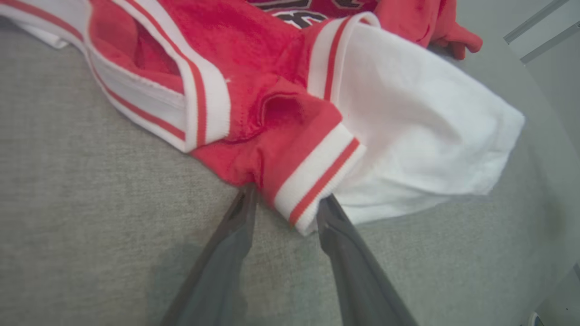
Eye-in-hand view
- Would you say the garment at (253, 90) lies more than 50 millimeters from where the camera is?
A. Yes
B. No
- A. Yes
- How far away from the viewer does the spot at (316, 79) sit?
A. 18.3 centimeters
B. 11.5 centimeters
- B. 11.5 centimeters
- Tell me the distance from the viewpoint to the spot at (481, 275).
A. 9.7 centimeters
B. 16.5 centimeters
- B. 16.5 centimeters
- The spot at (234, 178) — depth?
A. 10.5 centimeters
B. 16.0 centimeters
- A. 10.5 centimeters
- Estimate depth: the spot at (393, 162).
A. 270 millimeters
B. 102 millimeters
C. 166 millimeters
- B. 102 millimeters
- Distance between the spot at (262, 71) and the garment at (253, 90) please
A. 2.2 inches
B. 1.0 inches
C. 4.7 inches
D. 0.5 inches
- B. 1.0 inches
